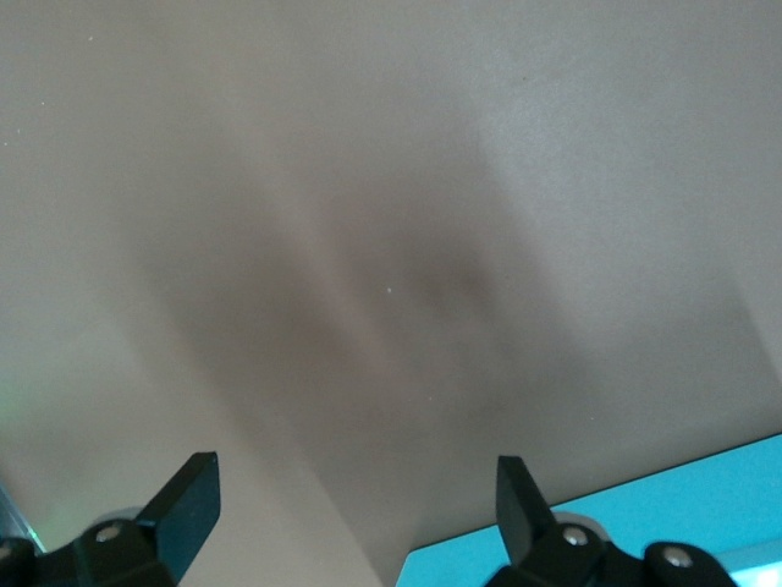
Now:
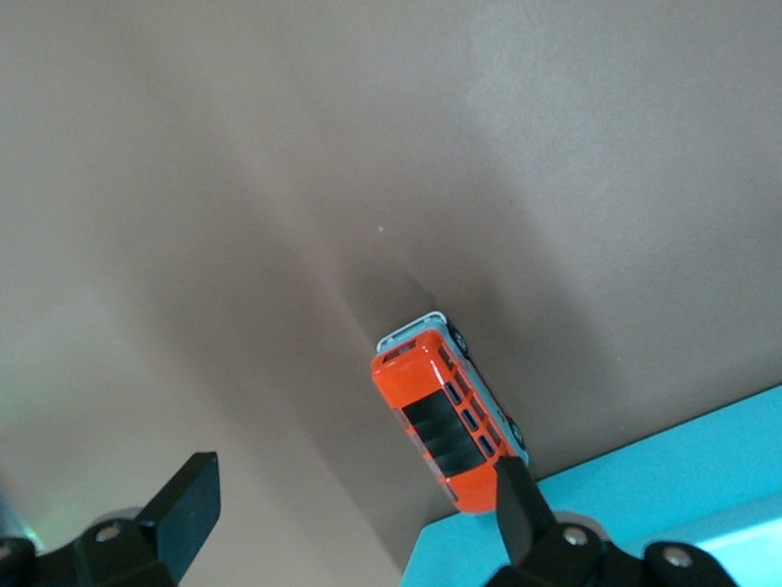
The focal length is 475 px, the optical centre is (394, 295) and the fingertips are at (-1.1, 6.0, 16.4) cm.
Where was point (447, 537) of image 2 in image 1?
[433, 562]
